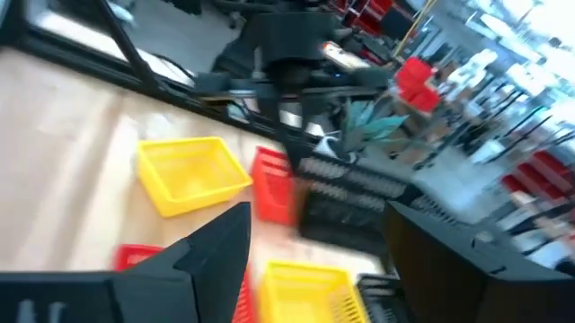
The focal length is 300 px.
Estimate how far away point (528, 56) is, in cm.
354.8
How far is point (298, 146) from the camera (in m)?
0.272
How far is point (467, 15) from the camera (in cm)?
369.9
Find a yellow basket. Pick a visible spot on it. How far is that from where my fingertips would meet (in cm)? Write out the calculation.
Where the fingertips would meet: pixel (318, 213), depth ≈ 10.9 cm
Yellow basket: pixel (190, 173), depth ≈ 50.4 cm
Forward = object depth − fingertip depth = 50.4 − 10.9 = 39.5 cm
Right of the fingertips ≈ -18.0 cm
Down from the fingertips ≈ -0.1 cm
Distance = √(forward² + right² + down²) = √(39.5² + (-18.0)² + (-0.1)²) = 43.4 cm
